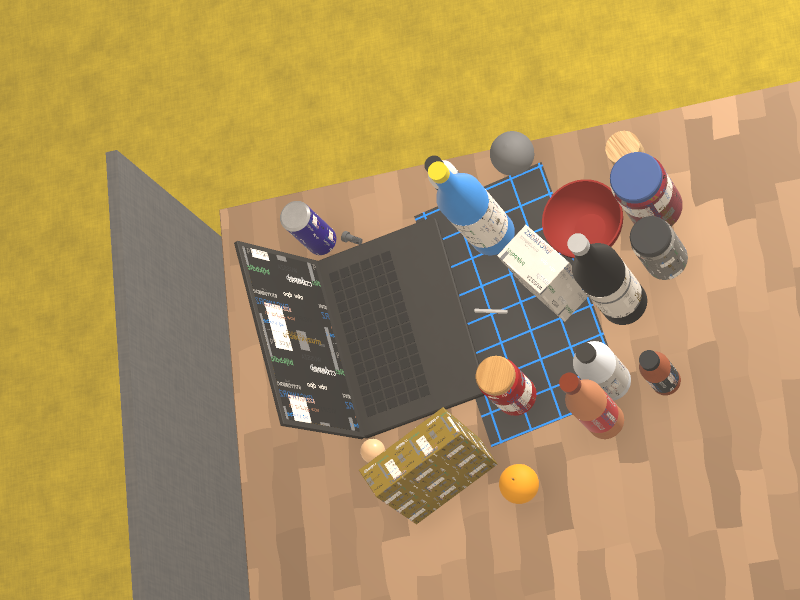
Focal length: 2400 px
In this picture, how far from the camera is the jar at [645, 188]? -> 372cm
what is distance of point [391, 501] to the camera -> 370cm
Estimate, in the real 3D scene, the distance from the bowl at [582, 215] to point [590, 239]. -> 4cm
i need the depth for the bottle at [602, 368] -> 367cm
